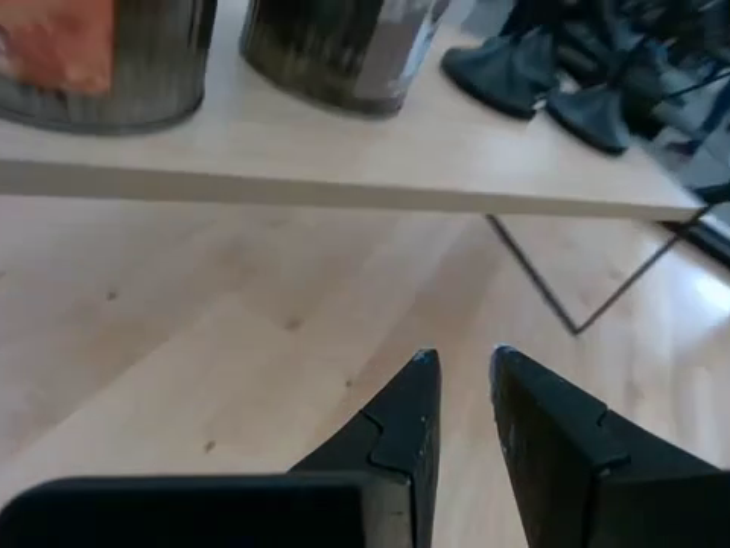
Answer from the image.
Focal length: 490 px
Q: Relative to my fingertips, how far to the side is the orange paper label at (41, 40)? A rough figure will do. Answer in a sentence.
A: The lateral shift required before the jaws line up with the orange paper label at (41, 40) is 0.10 m to the left.
Q: Question for the scene: gripper goes 0.071 m ahead in its facing direction — is the orange paper label at (41, 40) still beyond it? True or false?
A: false
